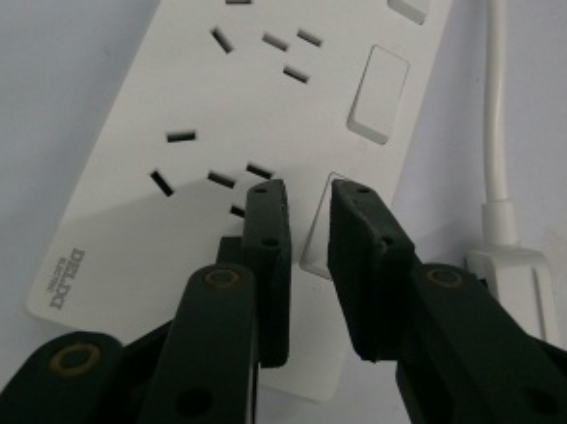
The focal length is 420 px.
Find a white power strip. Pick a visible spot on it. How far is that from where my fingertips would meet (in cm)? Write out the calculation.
Where the fingertips would meet: pixel (315, 240), depth ≈ 11.4 cm
White power strip: pixel (272, 91), depth ≈ 12.0 cm
Ahead = object depth - fingertip depth = 12.0 - 11.4 = 0.6 cm
Right of the fingertips ≈ -1.2 cm
Down from the fingertips ≈ -4.2 cm
Total distance = √(ahead² + right² + down²) = √(0.6² + (-1.2)² + (-4.2)²) = 4.4 cm
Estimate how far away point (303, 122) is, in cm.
12.2
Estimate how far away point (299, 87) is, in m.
0.122
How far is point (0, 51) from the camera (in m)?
0.125
